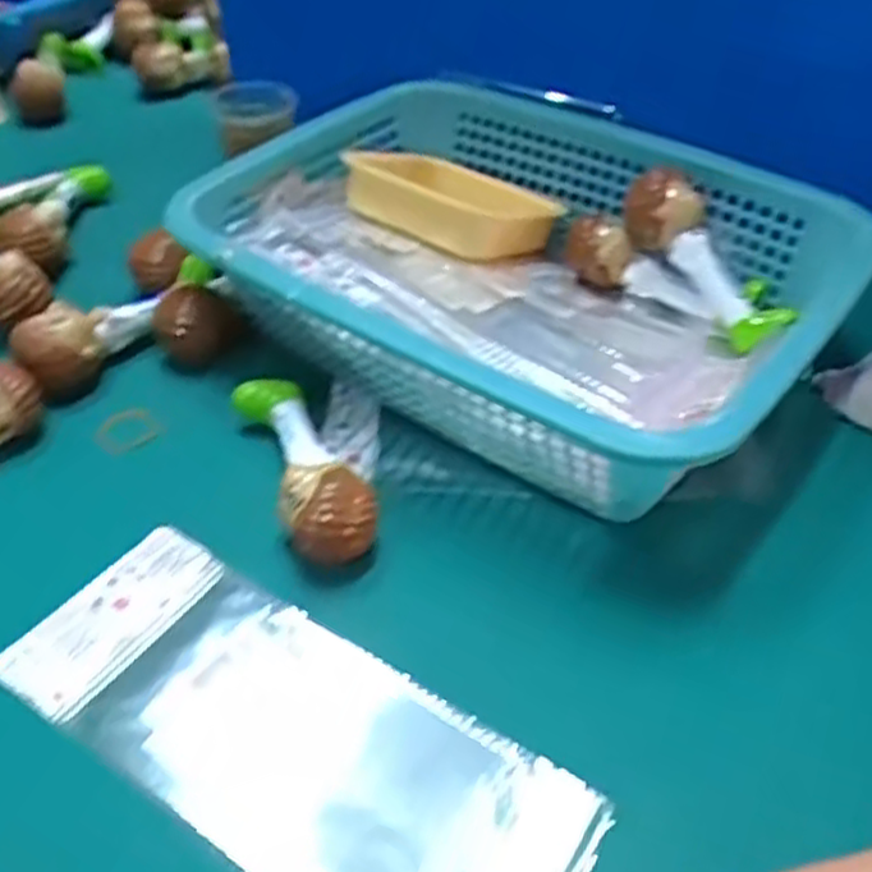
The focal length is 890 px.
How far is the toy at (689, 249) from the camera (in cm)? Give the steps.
Opposite edges: (635, 178), (765, 338)
True span ~ 12.2 cm
Span in the image = sqrt((765 - 635)**2 + (338 - 178)**2) = 206 px
Depth = focal length * true span / span in the image = 890 * 12.2 / 206 = 52.7 cm
